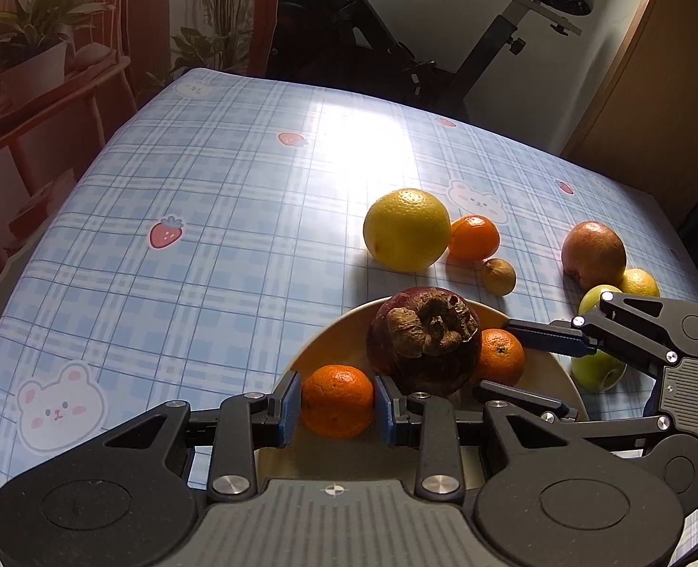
Prompt: which one is more distant the large yellow citrus at (x=407, y=230) or the red fruit at (x=593, y=254)
Answer in a sentence.
Response: The red fruit sits farther back.

Prompt: Would you say the small orange at (x=338, y=392) is behind the cream plate at (x=543, y=378), depth-wise, from the camera's view?
Response: no

Prompt: From the viewpoint of this shot, is the tiny brown fruit at (x=498, y=276) under 50 centimeters away?
Response: yes

Prompt: How far does the camera sit from the dark purple mangosteen at (x=424, y=349), in centimetres? Answer in a sentence.
Response: That's 15.2 centimeters.

Prompt: Give me the range from the camera to pixel (x=248, y=104). (Unit: centimetres) Answer in a sentence.
Response: Pixel (x=248, y=104) sits about 35.1 centimeters away.

Prompt: Depth check: which is nearer the camera, pixel (x=232, y=317) or pixel (x=381, y=160)? Answer in a sentence.
Response: Pixel (x=232, y=317) is in front.

